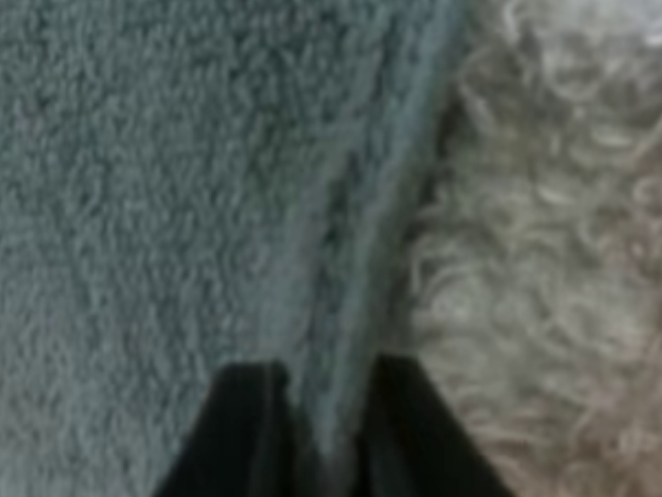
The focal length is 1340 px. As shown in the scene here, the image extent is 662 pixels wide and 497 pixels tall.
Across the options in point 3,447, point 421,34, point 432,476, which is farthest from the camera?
point 3,447

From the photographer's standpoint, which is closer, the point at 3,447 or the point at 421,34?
the point at 421,34

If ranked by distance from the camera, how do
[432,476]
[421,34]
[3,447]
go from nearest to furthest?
[432,476]
[421,34]
[3,447]

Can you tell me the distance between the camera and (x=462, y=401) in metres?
0.129

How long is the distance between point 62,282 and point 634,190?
68mm

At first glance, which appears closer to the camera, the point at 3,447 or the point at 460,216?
the point at 460,216

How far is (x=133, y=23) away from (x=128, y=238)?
0.079 feet

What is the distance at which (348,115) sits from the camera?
11.5 cm

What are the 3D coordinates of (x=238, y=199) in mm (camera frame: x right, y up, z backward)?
(-9, 5, -128)

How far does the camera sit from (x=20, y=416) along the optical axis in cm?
16.1

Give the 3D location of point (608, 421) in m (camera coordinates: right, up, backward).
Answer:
(0.024, -0.015, -0.121)

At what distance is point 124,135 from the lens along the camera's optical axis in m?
0.136

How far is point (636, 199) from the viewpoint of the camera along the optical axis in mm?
111

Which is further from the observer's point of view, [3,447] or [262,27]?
[3,447]

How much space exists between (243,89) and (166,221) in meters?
0.019

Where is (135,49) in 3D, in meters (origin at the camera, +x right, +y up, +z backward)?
(-0.019, 0.020, -0.130)

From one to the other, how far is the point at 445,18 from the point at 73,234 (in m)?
0.058

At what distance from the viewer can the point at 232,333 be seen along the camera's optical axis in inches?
5.02

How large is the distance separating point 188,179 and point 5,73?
0.027m

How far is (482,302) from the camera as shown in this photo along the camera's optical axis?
124 millimetres

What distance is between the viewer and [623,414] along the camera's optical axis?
0.393ft

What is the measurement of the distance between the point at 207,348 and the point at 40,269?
1.24 inches

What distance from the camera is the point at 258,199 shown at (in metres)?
0.125
